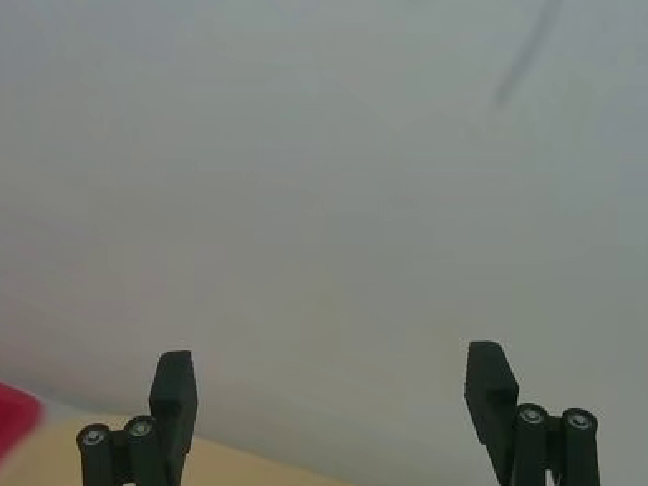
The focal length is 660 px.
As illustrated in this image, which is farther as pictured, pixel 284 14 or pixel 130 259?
pixel 130 259

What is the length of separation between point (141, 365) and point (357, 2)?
306 mm

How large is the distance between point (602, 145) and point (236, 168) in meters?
0.240

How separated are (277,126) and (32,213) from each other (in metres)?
0.191

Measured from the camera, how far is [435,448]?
501 millimetres

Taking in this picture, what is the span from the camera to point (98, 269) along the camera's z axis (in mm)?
475

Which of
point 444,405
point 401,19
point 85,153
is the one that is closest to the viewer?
point 401,19

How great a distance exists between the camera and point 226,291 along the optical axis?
18.60 inches

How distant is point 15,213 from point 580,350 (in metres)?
0.415

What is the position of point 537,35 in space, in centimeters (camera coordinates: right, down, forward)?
(13.2, -12.9, 40.4)

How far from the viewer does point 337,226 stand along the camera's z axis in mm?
451

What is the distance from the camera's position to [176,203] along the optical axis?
0.453m

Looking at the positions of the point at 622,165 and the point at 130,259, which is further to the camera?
the point at 130,259

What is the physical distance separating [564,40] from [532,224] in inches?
4.70

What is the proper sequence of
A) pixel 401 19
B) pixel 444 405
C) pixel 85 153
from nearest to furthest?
pixel 401 19 → pixel 85 153 → pixel 444 405

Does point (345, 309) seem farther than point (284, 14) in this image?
Yes

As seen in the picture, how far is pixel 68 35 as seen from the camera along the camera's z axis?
0.421 meters

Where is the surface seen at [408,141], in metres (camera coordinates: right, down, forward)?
(0.055, -0.066, 0.430)

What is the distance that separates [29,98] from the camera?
0.436 metres

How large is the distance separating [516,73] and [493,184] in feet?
0.238

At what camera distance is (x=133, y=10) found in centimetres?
41.3

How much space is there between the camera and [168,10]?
412mm

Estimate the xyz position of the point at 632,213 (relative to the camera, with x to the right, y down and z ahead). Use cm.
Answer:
(20.2, -2.0, 43.5)
